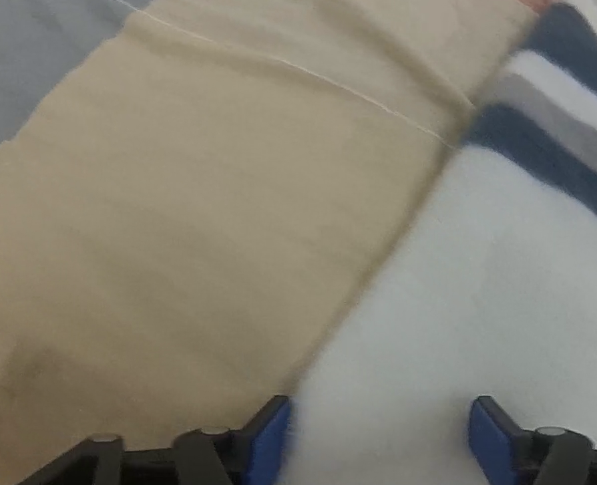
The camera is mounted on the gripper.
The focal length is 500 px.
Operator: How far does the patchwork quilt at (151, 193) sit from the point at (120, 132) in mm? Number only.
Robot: 34
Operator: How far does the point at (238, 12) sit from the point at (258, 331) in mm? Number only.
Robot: 166
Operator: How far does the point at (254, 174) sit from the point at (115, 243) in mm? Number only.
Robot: 64
